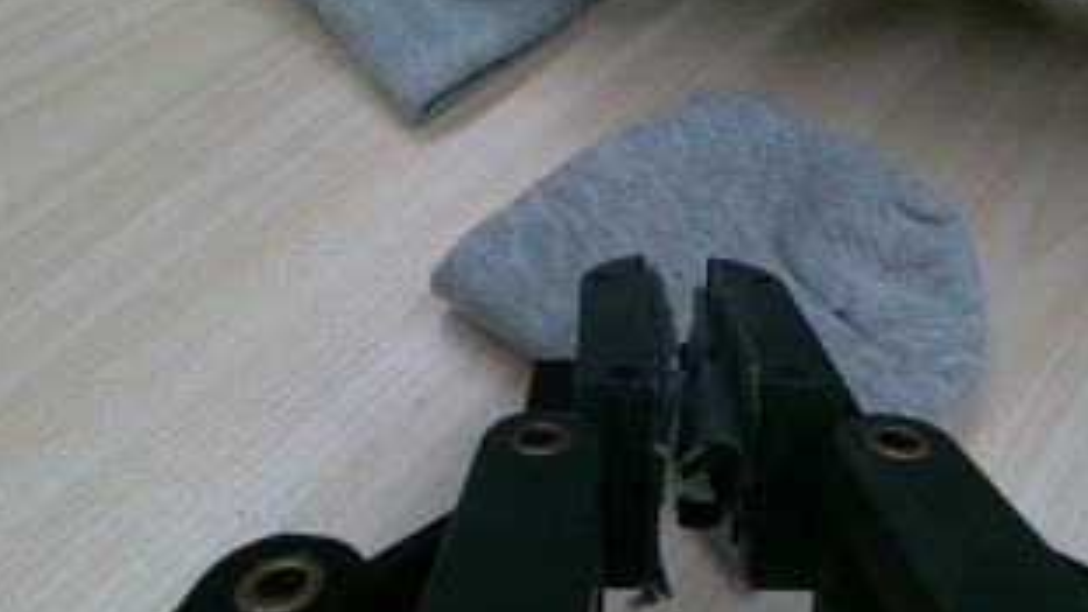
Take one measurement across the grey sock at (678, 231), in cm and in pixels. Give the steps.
True size ~ 9.1 cm
Edges: (512, 204), (978, 281)
Size in pixels = sqrt((978 - 512)**2 + (281 - 204)**2) = 472 px
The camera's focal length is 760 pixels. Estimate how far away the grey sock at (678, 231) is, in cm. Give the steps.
Distance = focal length * true size / size in pixels = 760 * 9.1 / 472 = 14.7 cm
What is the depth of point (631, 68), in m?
0.183
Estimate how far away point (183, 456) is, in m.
0.128
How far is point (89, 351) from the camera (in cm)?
13.8
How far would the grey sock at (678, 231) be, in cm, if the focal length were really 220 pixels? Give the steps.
Distance = focal length * true size / size in pixels = 220 * 9.1 / 472 = 4.2 cm
